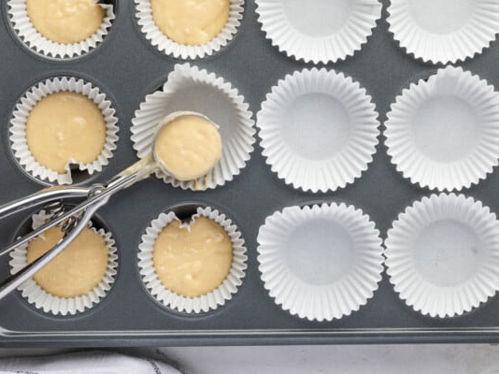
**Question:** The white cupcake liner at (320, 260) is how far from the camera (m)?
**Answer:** 0.651 m

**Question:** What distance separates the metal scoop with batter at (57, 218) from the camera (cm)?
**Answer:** 58.7 cm

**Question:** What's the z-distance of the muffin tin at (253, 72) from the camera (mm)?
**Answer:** 629 mm

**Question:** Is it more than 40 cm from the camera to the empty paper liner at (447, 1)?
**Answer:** yes

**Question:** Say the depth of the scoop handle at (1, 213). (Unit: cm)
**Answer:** 58.4 cm

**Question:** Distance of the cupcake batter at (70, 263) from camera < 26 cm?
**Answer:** no

